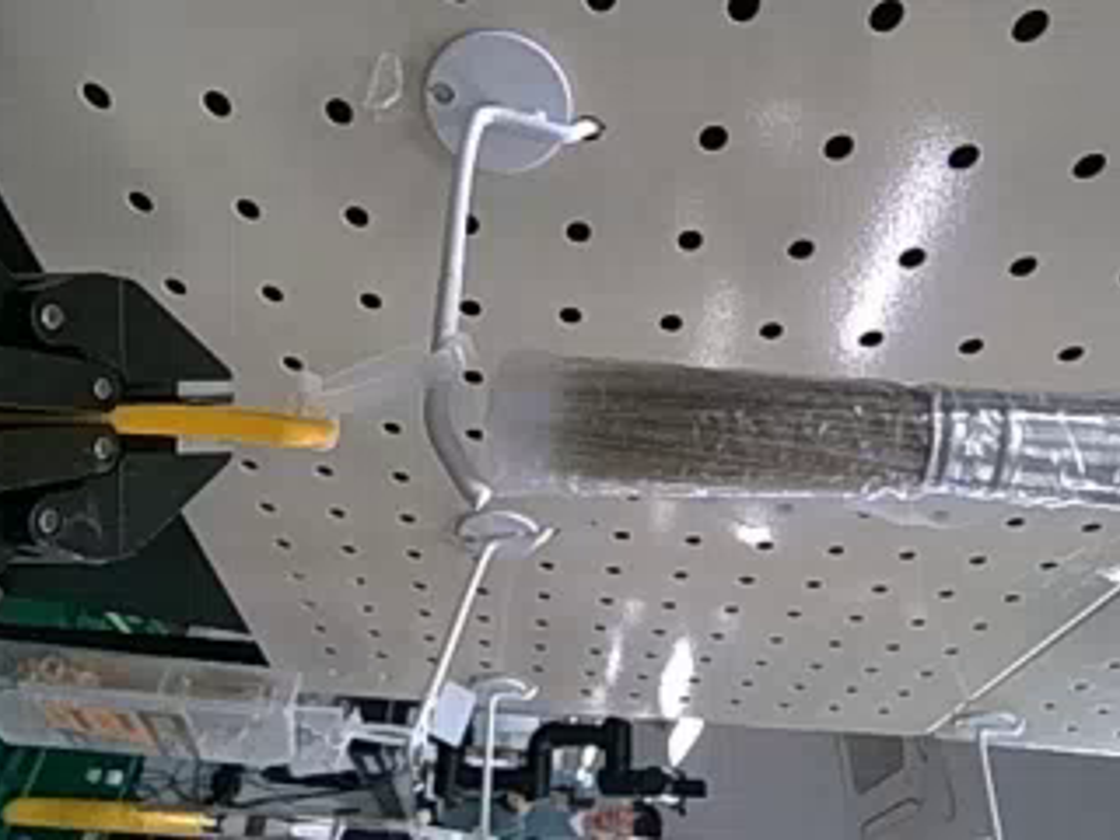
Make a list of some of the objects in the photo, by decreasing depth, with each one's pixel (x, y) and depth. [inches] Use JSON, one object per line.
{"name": "white metal hook", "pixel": [985, 726], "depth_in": 17.3}
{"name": "white metal hook", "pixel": [488, 537], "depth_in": 12.1}
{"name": "white metal hook", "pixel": [439, 400], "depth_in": 4.7}

